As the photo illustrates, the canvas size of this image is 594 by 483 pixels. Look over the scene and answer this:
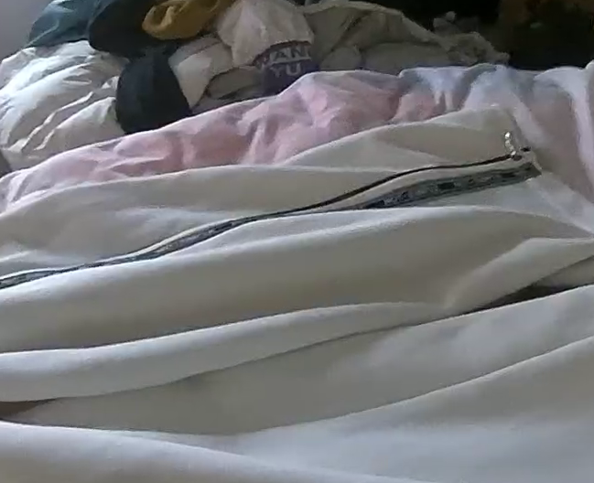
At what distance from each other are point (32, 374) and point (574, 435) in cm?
29.6

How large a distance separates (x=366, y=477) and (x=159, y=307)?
0.575 ft

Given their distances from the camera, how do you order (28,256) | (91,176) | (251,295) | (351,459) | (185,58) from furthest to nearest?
(185,58), (91,176), (28,256), (251,295), (351,459)

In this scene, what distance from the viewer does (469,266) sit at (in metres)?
0.412

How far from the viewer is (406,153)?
0.554m

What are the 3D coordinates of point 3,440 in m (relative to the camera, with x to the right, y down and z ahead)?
(-0.153, 0.100, 0.321)

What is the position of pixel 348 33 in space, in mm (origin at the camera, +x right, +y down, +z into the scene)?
(97, -392, 1240)

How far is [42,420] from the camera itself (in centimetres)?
36.5

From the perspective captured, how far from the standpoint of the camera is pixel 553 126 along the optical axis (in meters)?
0.581

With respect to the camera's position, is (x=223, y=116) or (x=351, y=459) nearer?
(x=351, y=459)

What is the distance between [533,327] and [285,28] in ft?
3.116

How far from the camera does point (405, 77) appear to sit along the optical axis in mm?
704

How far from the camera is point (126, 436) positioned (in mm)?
326

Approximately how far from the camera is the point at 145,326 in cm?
40.2

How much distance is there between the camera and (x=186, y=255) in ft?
1.409

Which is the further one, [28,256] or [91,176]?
[91,176]

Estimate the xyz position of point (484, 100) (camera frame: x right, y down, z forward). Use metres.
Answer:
(0.180, -0.140, 0.637)

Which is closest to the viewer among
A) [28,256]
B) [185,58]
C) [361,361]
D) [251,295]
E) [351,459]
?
[351,459]

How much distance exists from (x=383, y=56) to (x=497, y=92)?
639mm

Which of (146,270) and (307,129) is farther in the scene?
(307,129)

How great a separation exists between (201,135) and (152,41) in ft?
2.389

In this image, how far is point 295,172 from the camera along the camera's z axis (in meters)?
0.557

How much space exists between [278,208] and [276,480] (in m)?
0.287
